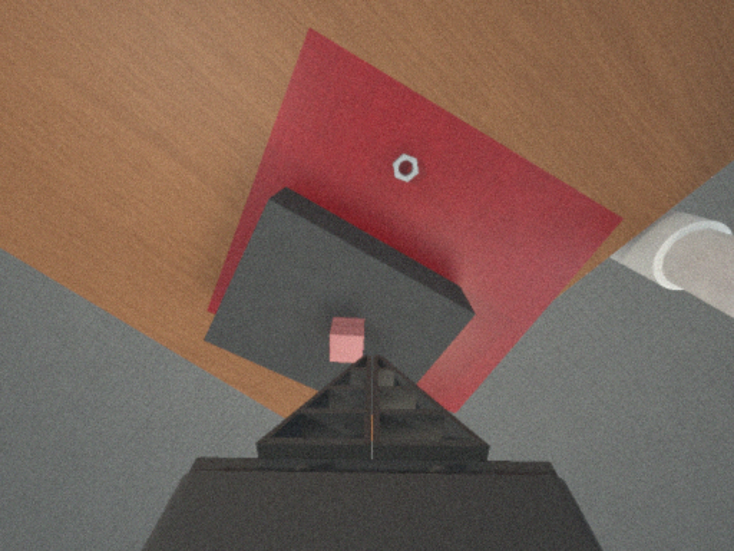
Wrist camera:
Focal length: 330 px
[request] depth of the nut at <413, 167>
In cm, please.
[reply] Somewhere near 35.9 centimeters.
[request] depth of pixel <602, 289>
In cm, please.
[reply] Somewhere near 126.5 centimeters.
[request] depth of the box at <324, 283>
In cm, please.
[reply] Somewhere near 35.4 centimeters.
